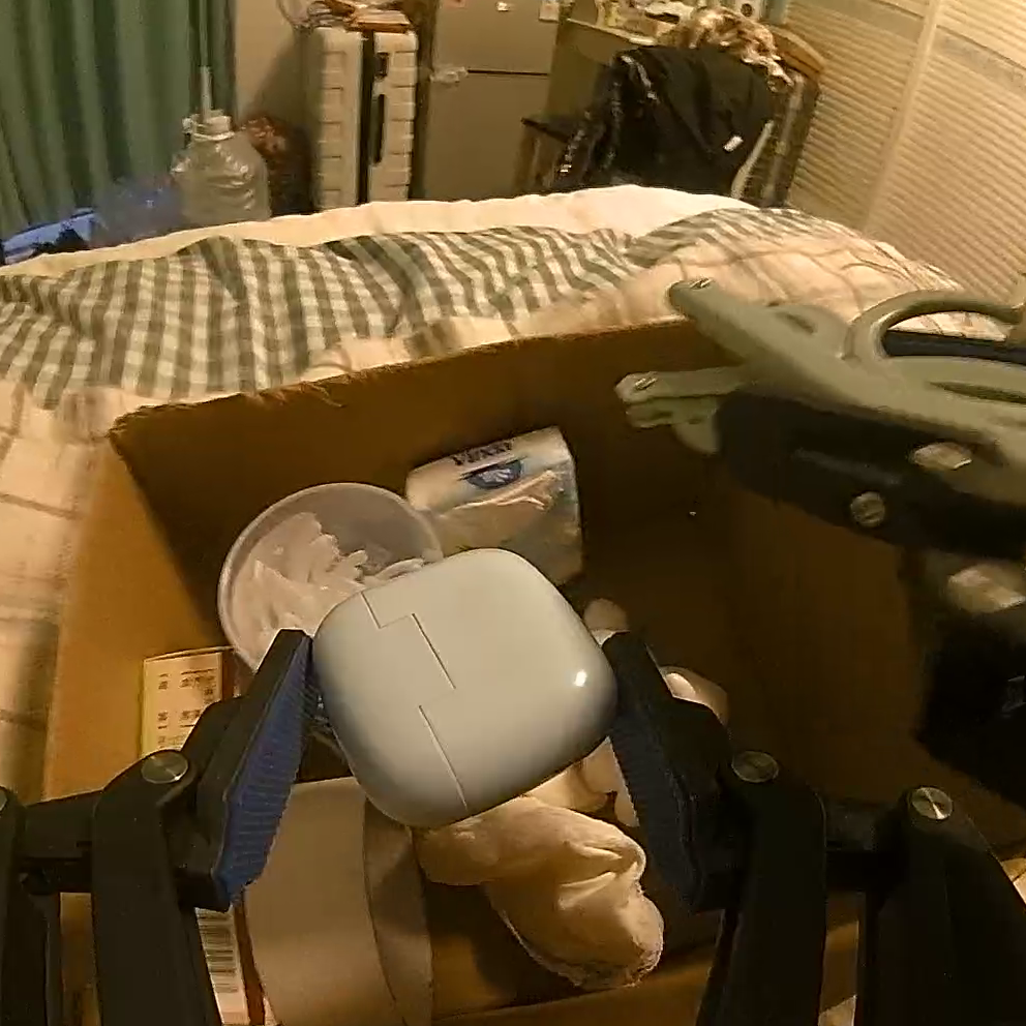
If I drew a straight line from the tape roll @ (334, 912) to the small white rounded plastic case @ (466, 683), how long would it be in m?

0.074 m

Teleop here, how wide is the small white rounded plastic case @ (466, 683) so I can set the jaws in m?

0.045 m

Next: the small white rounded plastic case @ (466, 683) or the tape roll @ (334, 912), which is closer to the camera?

The small white rounded plastic case

